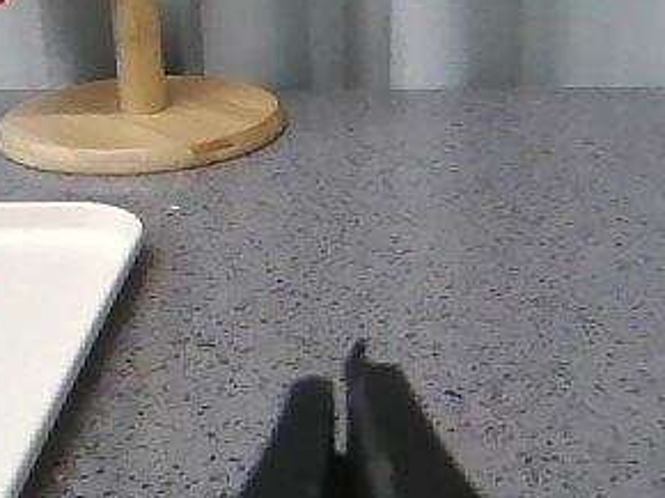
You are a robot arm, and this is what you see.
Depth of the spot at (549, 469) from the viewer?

Estimated at 0.313 metres.

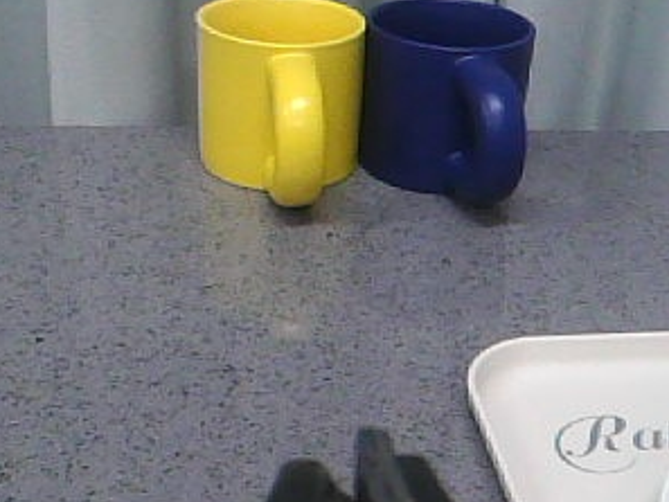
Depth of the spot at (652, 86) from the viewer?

Estimated at 0.679 metres.

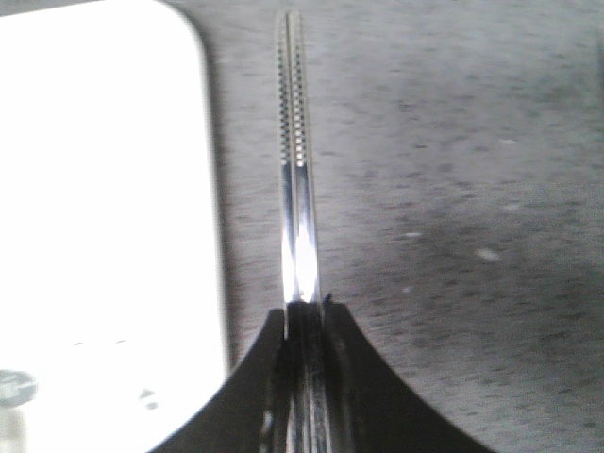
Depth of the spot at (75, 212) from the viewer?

Estimated at 0.226 metres.

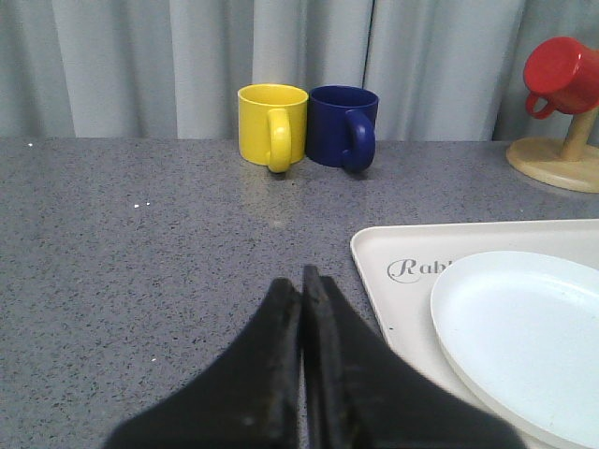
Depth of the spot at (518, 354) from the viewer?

Estimated at 0.328 metres.

